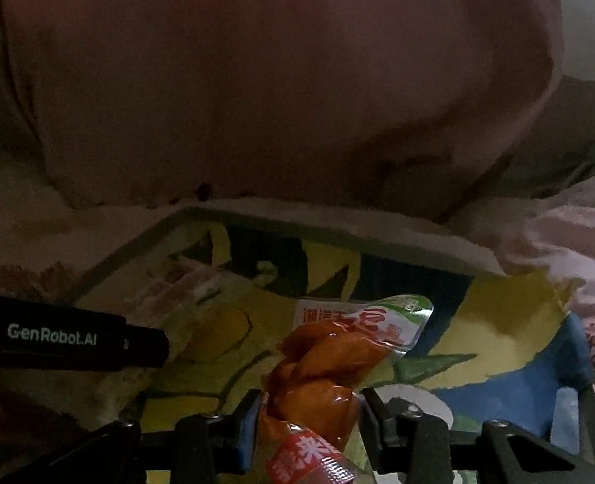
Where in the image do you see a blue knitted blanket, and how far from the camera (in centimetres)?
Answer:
No blue knitted blanket in view.
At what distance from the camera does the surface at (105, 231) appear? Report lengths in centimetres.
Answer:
Roughly 35.9 centimeters.
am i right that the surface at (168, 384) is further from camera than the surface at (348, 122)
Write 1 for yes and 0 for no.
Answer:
0
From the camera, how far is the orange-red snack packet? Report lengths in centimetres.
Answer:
Roughly 13.4 centimeters.
